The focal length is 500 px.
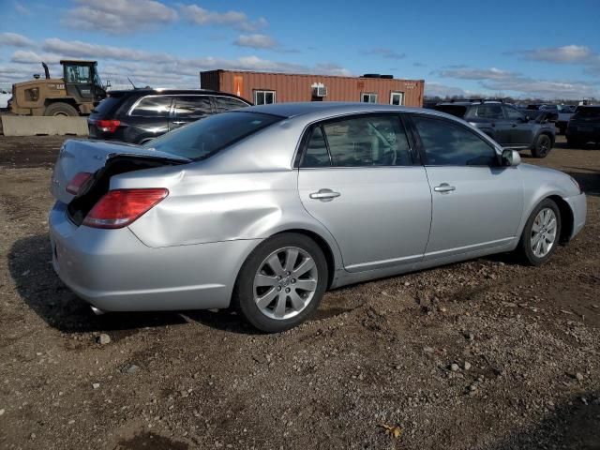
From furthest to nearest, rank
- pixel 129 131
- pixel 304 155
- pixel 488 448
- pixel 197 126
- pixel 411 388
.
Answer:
1. pixel 129 131
2. pixel 197 126
3. pixel 304 155
4. pixel 411 388
5. pixel 488 448

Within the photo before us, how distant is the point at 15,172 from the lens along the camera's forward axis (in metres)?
10.5

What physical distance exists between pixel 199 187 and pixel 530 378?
2220 millimetres

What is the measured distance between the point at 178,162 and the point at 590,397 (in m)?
2.70

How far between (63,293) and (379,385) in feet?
8.55

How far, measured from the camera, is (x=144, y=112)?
8336 mm

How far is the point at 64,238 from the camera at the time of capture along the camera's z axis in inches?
119

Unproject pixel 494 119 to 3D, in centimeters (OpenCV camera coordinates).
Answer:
(546, -296, 1401)

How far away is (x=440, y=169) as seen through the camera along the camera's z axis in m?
4.03

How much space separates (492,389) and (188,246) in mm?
1894

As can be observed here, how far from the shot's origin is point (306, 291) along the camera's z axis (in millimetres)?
3455

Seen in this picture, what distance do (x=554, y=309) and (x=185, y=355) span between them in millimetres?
2783

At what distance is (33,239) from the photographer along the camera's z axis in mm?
5367

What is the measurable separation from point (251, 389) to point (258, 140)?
5.14 ft

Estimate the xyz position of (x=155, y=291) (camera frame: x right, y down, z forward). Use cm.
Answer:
(-84, 39, 291)

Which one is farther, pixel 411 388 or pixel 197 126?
pixel 197 126

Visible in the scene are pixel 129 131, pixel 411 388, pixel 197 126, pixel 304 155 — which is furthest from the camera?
pixel 129 131

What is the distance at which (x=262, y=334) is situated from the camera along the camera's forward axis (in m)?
3.37

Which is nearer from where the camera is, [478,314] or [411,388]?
[411,388]

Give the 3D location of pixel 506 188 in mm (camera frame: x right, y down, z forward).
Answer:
(1820, -318, 4395)

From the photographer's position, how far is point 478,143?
14.4 ft

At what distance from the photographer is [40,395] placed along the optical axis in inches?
105

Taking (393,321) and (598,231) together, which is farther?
(598,231)
